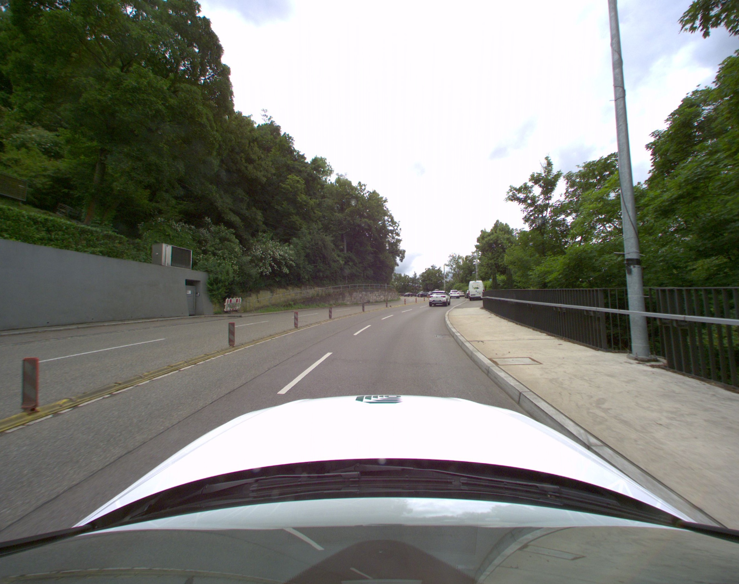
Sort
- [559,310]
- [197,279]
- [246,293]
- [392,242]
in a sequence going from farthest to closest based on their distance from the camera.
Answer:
[392,242], [246,293], [197,279], [559,310]

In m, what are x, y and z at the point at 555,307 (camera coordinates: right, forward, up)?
(5.09, 7.78, -0.47)

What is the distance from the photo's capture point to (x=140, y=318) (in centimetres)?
1389

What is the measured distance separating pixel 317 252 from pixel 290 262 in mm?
5510

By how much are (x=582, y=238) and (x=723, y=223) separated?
3.54 metres

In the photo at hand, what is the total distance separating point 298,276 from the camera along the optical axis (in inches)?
1107

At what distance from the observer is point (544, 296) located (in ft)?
27.8

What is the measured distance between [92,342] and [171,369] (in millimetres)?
5419

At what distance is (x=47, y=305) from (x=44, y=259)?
1.76m

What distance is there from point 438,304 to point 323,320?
18701 mm

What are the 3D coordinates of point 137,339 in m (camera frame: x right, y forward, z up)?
(-7.69, 8.97, -1.56)

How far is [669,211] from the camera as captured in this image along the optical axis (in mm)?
6671

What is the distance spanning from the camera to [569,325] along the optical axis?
714 cm

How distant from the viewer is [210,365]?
5.86 m

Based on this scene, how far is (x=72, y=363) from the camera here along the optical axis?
588cm

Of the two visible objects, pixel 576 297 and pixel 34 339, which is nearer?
pixel 576 297

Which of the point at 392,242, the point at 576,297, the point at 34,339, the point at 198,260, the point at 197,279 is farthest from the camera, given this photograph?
the point at 392,242

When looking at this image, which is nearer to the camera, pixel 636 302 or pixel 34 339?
pixel 636 302

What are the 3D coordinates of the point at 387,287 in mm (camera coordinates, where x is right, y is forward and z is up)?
(2332, 48374, 436)

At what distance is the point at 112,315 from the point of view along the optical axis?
1273cm

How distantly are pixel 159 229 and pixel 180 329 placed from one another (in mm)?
11171

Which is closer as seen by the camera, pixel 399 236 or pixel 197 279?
pixel 197 279

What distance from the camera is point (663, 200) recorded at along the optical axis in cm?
652
